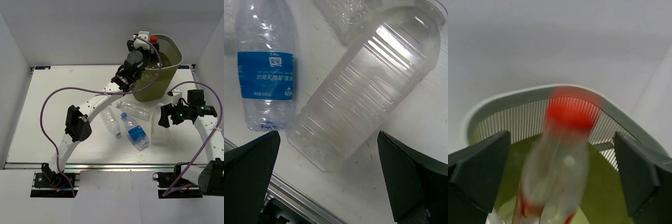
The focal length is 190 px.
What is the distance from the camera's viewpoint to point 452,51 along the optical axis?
325 mm

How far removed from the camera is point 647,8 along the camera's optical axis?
0.413 metres

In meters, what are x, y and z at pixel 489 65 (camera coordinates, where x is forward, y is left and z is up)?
(0.364, 0.132, 0.088)

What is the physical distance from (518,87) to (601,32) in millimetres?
216

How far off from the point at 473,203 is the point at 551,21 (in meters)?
0.336

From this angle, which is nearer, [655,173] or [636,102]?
[655,173]

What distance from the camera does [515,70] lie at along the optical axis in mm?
389

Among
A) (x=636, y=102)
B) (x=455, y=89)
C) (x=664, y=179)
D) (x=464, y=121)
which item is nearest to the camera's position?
(x=664, y=179)

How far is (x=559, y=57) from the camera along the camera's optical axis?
40.9 centimetres

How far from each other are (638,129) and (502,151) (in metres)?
0.229

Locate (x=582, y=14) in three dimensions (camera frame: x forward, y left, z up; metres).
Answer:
(0.366, -0.043, 0.188)

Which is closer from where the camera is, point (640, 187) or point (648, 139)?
point (640, 187)

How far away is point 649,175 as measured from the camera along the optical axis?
82mm

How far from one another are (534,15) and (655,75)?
1.323 feet

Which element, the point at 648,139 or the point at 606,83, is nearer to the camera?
the point at 648,139

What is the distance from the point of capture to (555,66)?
0.419 metres

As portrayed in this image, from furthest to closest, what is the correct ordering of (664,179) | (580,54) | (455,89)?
(580,54), (455,89), (664,179)

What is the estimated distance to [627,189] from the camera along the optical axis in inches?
4.49

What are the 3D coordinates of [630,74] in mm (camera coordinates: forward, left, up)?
(527, -197, 104)

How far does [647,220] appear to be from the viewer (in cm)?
8.4

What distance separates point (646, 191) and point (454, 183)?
8.4 centimetres

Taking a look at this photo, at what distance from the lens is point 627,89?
0.564 m

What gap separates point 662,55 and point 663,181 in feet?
1.815
